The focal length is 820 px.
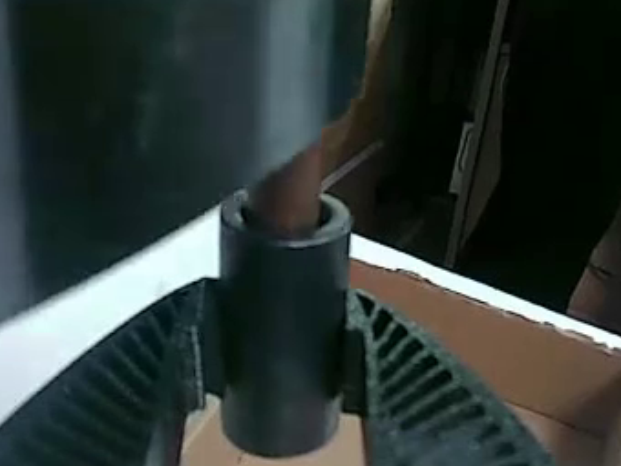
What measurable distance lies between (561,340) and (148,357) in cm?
30.3

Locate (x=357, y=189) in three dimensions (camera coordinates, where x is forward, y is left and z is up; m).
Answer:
(1.696, -0.096, 0.091)

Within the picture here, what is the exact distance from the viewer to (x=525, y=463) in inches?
3.65

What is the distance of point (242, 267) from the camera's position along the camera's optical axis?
12.1 cm

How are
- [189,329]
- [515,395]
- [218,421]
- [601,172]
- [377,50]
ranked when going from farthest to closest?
1. [377,50]
2. [601,172]
3. [515,395]
4. [218,421]
5. [189,329]

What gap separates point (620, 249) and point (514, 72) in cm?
45.2

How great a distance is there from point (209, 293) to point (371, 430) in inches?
1.58

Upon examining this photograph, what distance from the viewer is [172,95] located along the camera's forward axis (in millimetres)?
69

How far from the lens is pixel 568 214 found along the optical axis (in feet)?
3.258

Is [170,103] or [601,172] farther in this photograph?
[601,172]

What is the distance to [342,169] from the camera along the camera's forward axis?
1591 mm

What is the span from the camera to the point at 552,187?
0.976 metres

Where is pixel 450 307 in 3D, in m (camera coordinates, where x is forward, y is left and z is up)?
(0.400, -0.067, -0.036)

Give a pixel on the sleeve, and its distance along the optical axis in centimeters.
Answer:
[284,329], 12.3 centimeters

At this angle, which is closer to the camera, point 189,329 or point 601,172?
point 189,329

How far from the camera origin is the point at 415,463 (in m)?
0.093

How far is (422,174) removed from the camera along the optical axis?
2.053 metres

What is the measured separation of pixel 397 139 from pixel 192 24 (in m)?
1.785
